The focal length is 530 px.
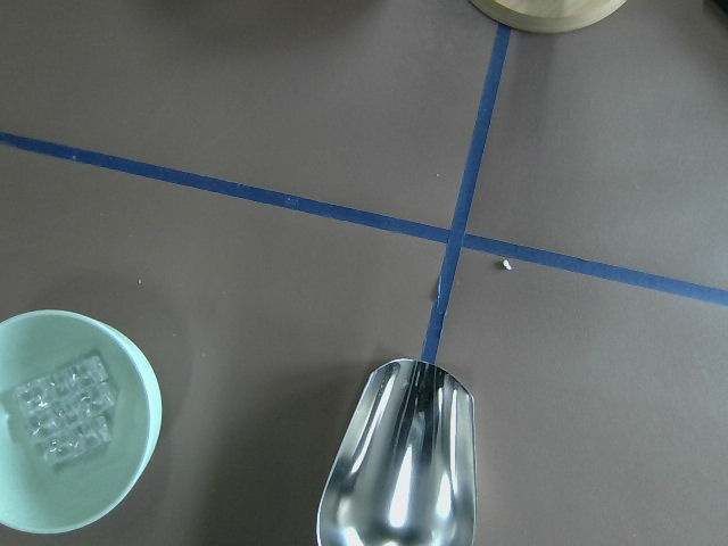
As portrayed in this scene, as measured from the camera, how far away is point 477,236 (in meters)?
0.373

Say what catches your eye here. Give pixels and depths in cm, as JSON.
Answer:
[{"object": "bowl", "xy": [68, 424], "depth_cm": 36.8}, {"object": "empty scoop", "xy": [398, 461], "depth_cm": 34.1}]

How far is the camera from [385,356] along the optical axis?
1.216ft

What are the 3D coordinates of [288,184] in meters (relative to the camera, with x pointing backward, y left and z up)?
(-0.382, 0.056, 0.063)

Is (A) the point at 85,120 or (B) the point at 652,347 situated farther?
(A) the point at 85,120

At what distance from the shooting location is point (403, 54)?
384mm

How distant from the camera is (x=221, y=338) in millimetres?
378

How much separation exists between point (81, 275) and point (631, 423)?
40.4 cm

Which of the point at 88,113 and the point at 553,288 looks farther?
the point at 88,113

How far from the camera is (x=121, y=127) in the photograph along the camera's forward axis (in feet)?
1.284

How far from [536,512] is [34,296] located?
39.0 centimetres

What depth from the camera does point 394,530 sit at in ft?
1.098

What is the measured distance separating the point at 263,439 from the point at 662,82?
380 mm

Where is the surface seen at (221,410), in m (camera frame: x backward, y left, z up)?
(-0.374, 0.103, -0.099)

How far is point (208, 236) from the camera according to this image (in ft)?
1.256

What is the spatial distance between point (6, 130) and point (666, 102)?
1.592 ft

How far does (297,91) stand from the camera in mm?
386
